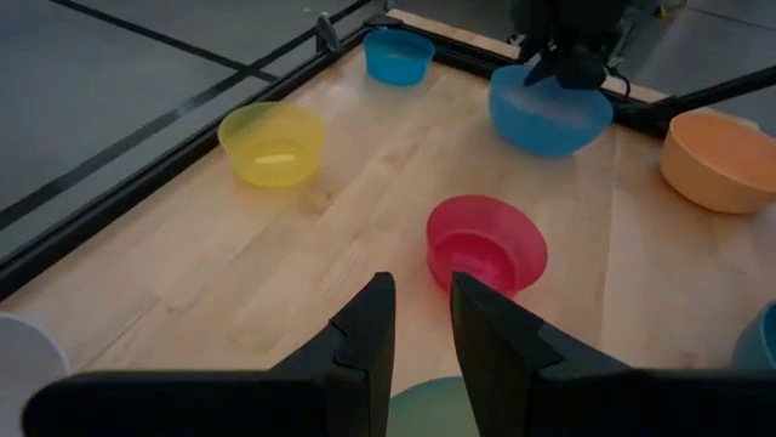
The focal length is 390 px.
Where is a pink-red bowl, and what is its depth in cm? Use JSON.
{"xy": [486, 240], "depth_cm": 43.4}
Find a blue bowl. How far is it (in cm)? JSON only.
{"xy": [540, 126], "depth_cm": 51.9}
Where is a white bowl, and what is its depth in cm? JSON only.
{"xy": [33, 359], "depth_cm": 26.3}
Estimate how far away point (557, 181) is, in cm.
53.1
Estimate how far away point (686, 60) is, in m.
2.908
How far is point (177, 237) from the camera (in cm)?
38.9
